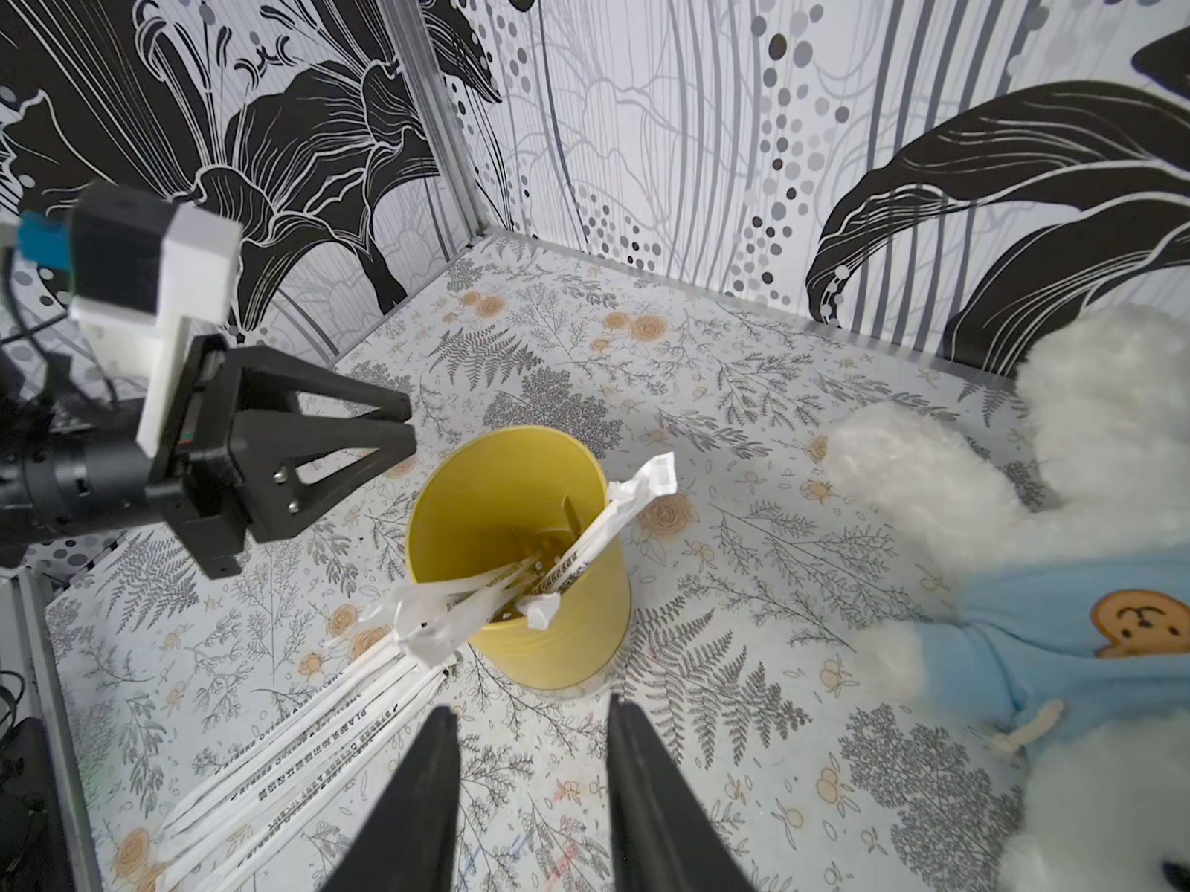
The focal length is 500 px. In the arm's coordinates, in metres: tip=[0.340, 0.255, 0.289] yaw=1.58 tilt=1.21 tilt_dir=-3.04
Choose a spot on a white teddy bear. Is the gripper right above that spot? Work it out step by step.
White teddy bear: at (1103, 617)
Going straight down, the gripper lands at: (647, 866)
Gap right in the picture: about 0.227 m
Gap up in the picture: about 0.076 m
Picture right, in the arm's axes = (cos(yaw), sin(yaw)) = (cos(1.58), sin(1.58)) = (-0.009, 1.000)
Picture up, in the arm's axes = (-sin(yaw), cos(yaw)) = (-1.000, -0.009)
Move = gap right * picture right + gap up * picture up = 0.227 * (-0.009, 1.000) + 0.076 * (-1.000, -0.009) = (-0.078, 0.226) m
Target = tip + move = (0.340, 0.255) + (-0.078, 0.226) = (0.262, 0.481) m
Length of the move = sqrt((-0.078)^2 + 0.226^2) = 0.239 m
Lined up (within 0.02 m)? 0.239 >= 0.02, so no
